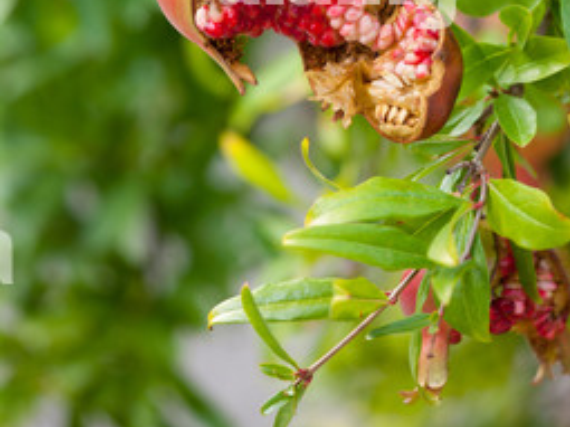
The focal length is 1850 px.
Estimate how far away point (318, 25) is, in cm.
61.0
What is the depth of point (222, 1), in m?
0.61
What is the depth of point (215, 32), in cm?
60.7
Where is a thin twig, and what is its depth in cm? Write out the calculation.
Position in the image: (416, 271)
Opposite edges: (307, 383), (499, 126)
Span in pixels = sqrt((499 - 307)^2 + (383 - 126)^2) = 321 px
Physical span: about 10.6 cm
Distance from the camera = focal length * physical span / span in pixels = 1850 * 10.6 / 321 = 61.1 cm
